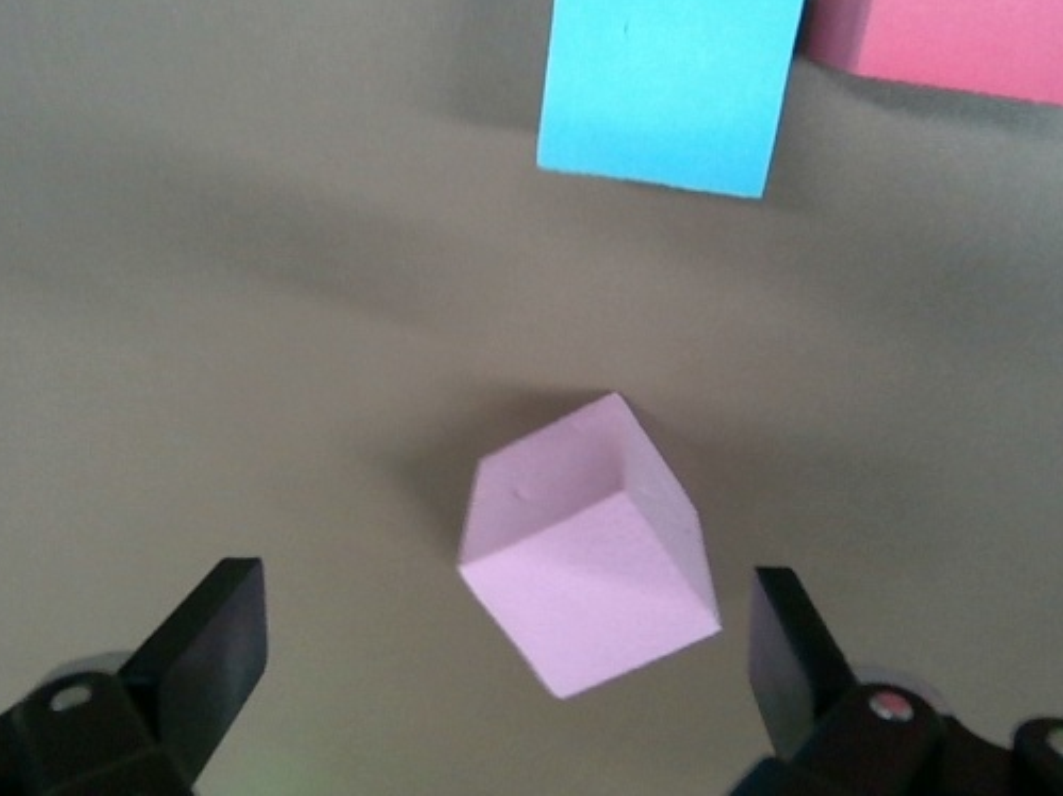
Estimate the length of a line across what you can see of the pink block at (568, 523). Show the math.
Actual size ≈ 8.5 cm
Edge pixels: (526, 439), (639, 665)
Size in pixels = √((639 − 526)² + (665 − 439)²) = 253 px
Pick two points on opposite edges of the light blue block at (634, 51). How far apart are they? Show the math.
Actual size ≈ 5.8 cm
Edge pixels: (552, 41), (787, 72)
Size in pixels = √((787 − 552)² + (72 − 41)²) = 237 px
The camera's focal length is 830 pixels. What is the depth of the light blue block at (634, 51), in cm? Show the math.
Distance from the camera = focal length × actual size / size in pixels = 830 × 5.8 / 237 = 20.3 cm
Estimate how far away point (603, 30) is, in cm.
20.1
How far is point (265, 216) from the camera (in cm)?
28.3
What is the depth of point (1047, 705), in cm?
33.8
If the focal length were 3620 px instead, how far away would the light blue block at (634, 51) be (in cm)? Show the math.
Distance from the camera = focal length × actual size / size in pixels = 3620 × 5.8 / 237 = 88.6 cm
